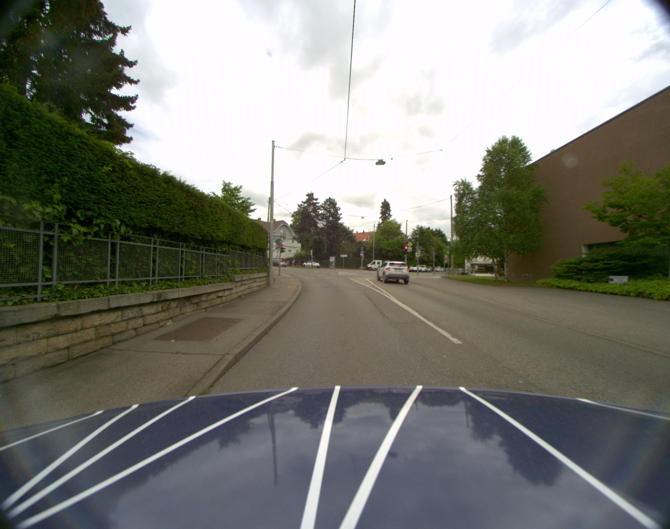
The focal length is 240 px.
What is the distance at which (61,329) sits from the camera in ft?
10.3

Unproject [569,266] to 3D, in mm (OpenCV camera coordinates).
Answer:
(13963, 146, 14196)

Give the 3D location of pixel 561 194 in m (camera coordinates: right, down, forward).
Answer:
(16.44, -5.08, 17.36)

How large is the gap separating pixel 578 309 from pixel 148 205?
1369 cm

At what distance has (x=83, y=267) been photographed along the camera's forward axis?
3.66 m

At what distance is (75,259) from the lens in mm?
3573

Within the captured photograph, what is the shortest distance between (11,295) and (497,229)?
66.8 feet

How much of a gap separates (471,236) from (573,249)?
6376 millimetres

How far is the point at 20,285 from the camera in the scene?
2.93 meters

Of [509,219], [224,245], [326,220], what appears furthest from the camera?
[326,220]

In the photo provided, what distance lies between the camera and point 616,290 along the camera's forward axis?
11.1m

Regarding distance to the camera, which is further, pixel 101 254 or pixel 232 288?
pixel 232 288

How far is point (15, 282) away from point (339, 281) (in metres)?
17.7

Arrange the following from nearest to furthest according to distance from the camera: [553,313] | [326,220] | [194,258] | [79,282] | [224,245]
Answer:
[79,282] < [194,258] < [224,245] < [553,313] < [326,220]

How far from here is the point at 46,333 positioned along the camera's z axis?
3.07m

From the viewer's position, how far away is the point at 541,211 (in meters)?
16.2

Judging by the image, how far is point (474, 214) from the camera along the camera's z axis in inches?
681

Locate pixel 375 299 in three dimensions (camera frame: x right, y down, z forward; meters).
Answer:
(1.81, 1.54, 10.71)

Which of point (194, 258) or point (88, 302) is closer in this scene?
point (88, 302)

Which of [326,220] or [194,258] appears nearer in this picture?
[194,258]

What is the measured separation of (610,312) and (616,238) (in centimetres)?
895

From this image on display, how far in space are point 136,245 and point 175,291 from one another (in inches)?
52.3

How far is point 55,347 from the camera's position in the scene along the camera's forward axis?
3.14m
